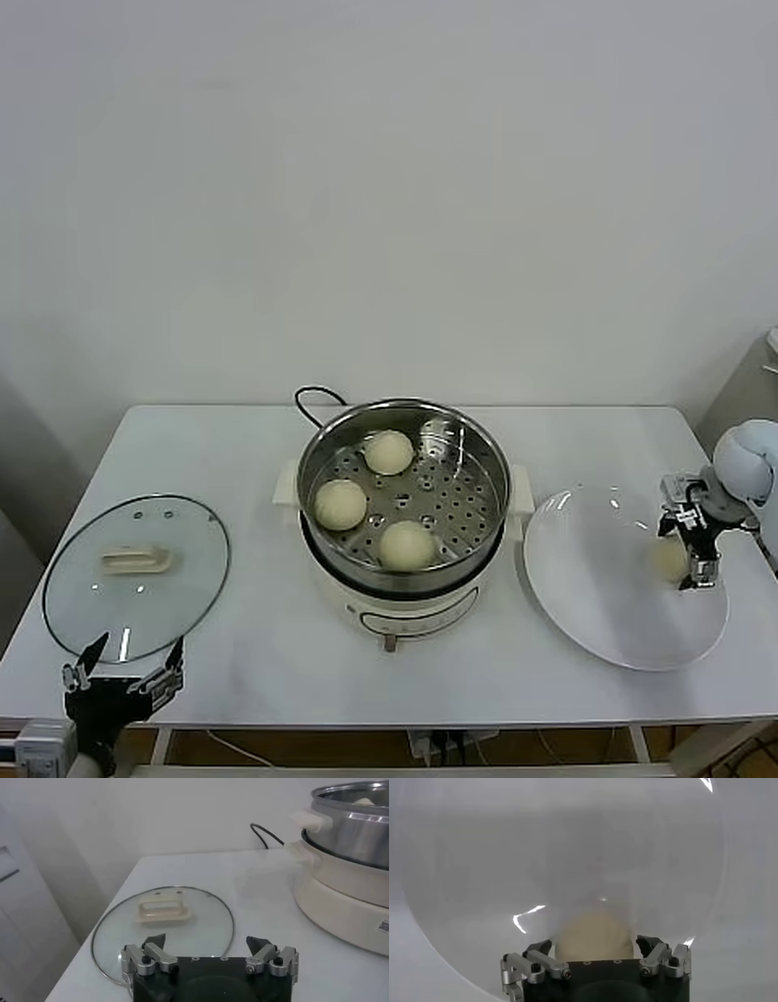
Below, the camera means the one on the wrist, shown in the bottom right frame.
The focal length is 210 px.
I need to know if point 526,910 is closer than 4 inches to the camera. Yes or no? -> No
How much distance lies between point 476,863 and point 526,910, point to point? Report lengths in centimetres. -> About 6.6 centimetres apart.
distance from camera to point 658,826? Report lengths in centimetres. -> Estimated at 22.6 centimetres.
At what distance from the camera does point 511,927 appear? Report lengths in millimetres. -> Somewhere near 213 millimetres.
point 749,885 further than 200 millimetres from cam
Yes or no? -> Yes
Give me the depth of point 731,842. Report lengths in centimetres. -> Estimated at 24.3 centimetres.
